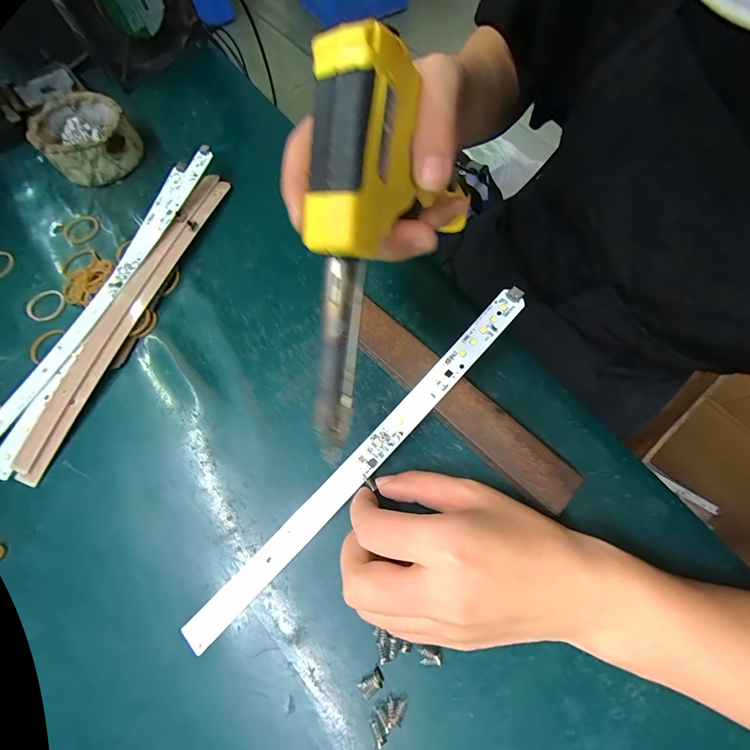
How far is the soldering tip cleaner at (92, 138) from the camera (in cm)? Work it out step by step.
Endpoints: (51, 100), (127, 176)
True size ≈ 10.4 cm
Size in the image = √((127 - 51)² + (176 - 100)²) = 107 px
Focal length ≈ 350 px
Distance from the camera = focal length × true size / size in the image = 350 × 10.4 / 107 = 34.0 cm
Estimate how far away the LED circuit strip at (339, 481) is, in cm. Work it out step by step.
Endpoints: (523, 293), (189, 645)
True size ≈ 30.0 cm
Size in the image = √((523 - 189)² + (645 - 293)²) = 485 px
Distance from the camera = focal length × true size / size in the image = 350 × 30.0 / 485 = 21.6 cm
